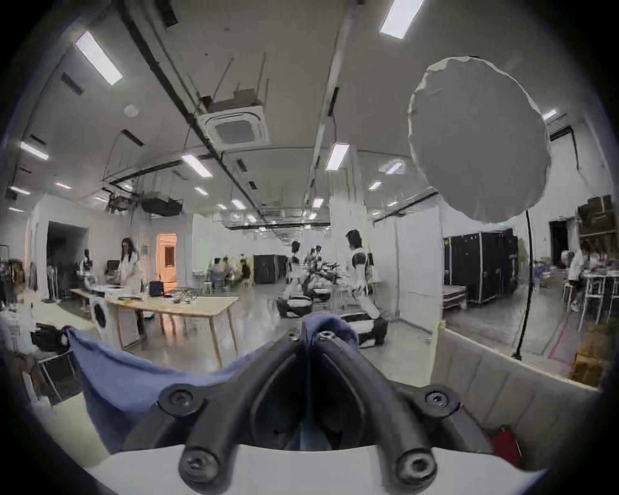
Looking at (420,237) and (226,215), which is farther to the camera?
(226,215)

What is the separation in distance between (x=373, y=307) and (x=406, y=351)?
0.735 metres

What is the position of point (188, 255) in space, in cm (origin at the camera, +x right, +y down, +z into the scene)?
(-456.1, 28.0, 590.1)

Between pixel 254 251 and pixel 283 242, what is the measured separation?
4.483ft

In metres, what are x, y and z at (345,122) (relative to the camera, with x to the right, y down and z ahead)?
(1.054, -3.684, 4.501)

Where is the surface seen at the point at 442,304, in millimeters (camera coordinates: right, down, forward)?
(1750, 754, 1929)

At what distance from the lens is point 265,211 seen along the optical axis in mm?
8585

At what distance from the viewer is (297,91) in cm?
328.6

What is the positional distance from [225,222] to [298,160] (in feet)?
13.919

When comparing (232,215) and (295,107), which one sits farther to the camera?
(232,215)

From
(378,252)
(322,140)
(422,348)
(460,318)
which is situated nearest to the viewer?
(422,348)

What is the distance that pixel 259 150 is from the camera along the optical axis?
5782 millimetres

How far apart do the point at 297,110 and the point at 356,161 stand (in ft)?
9.218

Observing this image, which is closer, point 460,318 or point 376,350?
point 376,350

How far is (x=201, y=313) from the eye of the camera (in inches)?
56.01

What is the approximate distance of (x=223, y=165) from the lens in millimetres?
4084

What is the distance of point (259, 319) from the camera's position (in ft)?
11.236

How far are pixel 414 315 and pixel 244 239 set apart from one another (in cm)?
733.0

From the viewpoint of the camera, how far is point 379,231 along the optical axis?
3492 millimetres

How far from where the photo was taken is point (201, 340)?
2.279 metres

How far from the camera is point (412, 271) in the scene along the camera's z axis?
255.5cm

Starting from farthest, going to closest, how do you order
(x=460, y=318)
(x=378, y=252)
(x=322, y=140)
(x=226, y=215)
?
(x=226, y=215), (x=322, y=140), (x=378, y=252), (x=460, y=318)

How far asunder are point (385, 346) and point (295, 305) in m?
1.896
